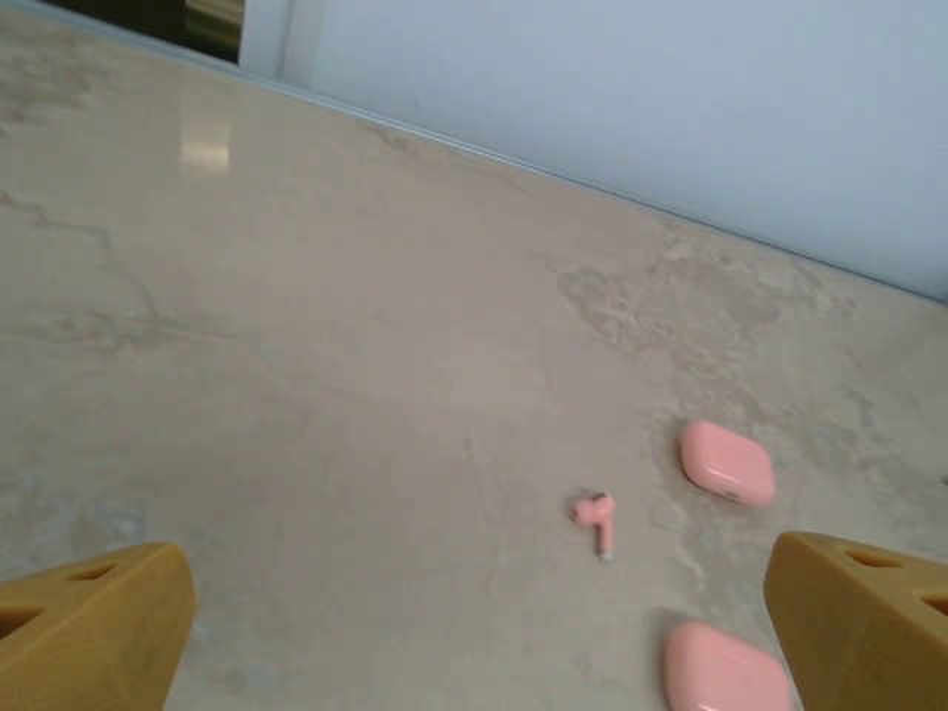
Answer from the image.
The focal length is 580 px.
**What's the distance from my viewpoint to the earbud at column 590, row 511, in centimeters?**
roughly 29.7 cm

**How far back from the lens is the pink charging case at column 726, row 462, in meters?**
roughly 0.346 m

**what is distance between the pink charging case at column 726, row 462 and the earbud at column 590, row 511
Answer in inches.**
roughly 4.1 in

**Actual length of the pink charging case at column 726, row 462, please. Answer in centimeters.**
roughly 6.1 cm

